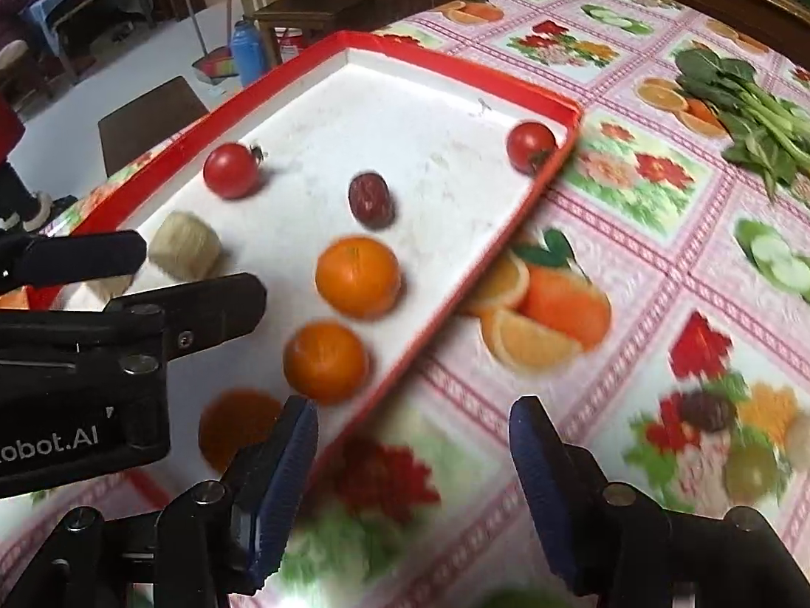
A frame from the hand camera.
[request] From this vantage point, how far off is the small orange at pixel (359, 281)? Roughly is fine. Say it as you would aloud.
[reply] Eighteen centimetres.
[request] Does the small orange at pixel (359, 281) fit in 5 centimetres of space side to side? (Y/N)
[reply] Y.
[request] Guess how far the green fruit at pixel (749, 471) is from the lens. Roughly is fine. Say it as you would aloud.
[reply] Thirteen centimetres.
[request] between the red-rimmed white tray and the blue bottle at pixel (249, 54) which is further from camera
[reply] The blue bottle.
